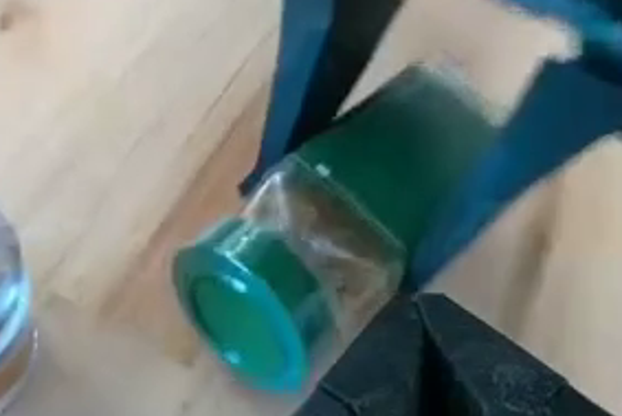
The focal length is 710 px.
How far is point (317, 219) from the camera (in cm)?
17.1
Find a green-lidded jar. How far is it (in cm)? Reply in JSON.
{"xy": [289, 274], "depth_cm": 16.2}
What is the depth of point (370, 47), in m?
0.20
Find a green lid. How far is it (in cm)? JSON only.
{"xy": [251, 293], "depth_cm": 16.1}
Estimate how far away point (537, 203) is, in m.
0.26
